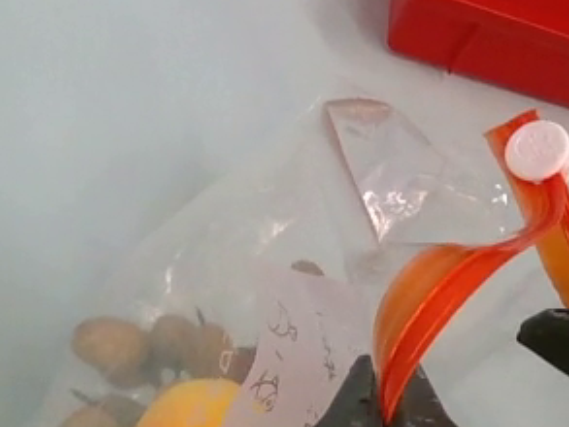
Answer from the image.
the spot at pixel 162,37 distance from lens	47 centimetres.
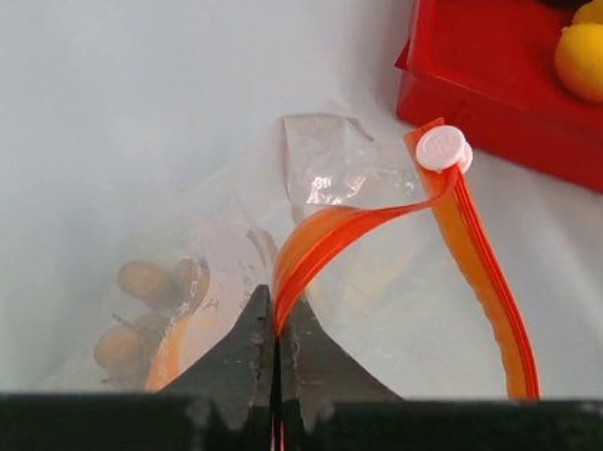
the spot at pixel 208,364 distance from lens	9 centimetres.
